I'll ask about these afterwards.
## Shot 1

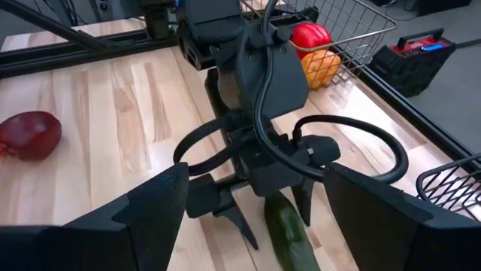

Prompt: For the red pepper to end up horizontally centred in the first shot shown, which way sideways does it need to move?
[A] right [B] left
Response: [A] right

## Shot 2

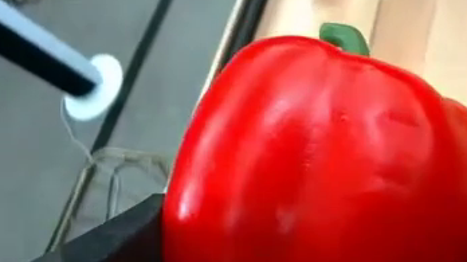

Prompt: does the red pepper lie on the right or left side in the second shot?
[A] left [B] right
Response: [B] right

